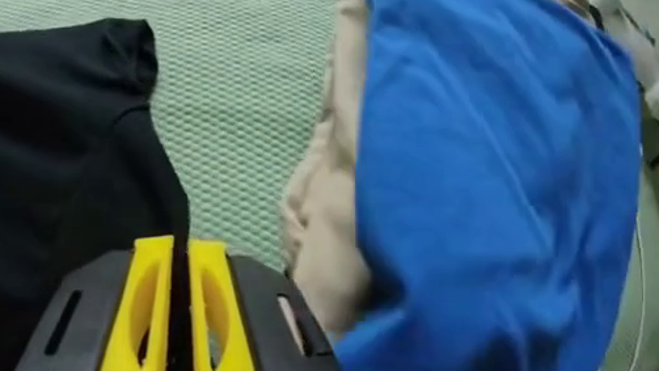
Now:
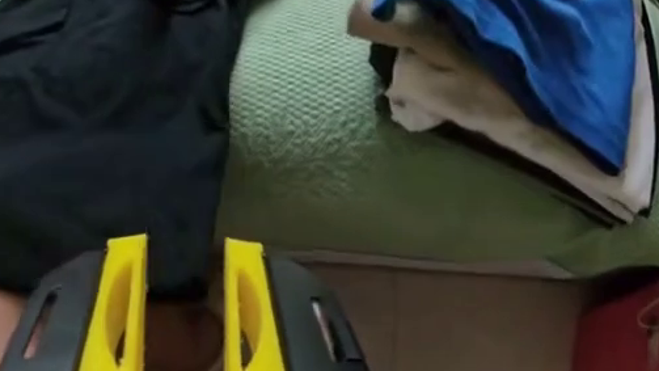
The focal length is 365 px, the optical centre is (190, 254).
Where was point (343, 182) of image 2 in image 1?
out of view
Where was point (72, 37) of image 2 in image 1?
out of view
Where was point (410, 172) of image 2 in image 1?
out of view
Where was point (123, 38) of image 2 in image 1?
out of view
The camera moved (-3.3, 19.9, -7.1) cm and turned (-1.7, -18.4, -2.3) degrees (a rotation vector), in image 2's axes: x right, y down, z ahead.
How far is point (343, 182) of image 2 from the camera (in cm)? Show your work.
In image 1: out of view, so can't triangulate
Depth: about 29.1 cm
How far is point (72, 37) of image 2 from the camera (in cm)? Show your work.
In image 1: out of view, so can't triangulate
Depth: about 39.3 cm
